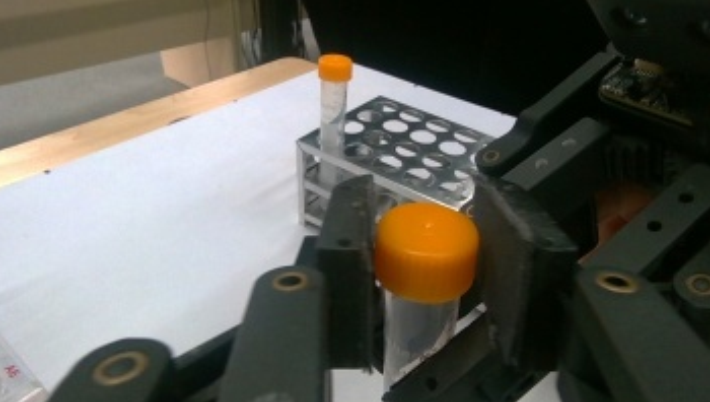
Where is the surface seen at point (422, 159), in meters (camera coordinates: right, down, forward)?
(0.045, -0.027, 0.285)

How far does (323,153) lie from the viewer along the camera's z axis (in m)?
0.291

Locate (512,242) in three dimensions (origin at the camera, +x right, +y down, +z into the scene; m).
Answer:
(0.027, 0.007, 0.074)

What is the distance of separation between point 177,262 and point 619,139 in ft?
0.899

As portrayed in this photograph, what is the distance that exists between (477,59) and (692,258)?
3.771ft

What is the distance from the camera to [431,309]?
0.282 ft

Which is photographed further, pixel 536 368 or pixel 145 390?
pixel 536 368

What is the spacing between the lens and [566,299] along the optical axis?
0.069 meters

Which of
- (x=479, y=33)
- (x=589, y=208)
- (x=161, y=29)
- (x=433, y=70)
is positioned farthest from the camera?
(x=161, y=29)

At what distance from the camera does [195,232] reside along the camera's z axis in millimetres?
329

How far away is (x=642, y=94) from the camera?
11.1 cm

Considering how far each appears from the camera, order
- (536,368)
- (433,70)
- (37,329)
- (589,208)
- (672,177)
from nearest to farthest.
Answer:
(536,368) → (672,177) → (589,208) → (37,329) → (433,70)

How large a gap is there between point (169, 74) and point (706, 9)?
8.059 feet

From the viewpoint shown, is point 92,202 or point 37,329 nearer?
point 37,329

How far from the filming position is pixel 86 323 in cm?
26.0

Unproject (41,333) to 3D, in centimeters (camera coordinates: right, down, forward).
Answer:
(-17.5, 7.4, 25.4)

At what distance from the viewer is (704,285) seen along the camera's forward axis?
8.4 centimetres

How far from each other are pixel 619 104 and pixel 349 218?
83mm

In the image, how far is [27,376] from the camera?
15.9cm

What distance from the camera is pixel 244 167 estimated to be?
40.1 centimetres

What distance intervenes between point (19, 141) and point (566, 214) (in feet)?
6.806

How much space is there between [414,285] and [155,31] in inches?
68.67

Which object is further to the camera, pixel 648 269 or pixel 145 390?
pixel 648 269
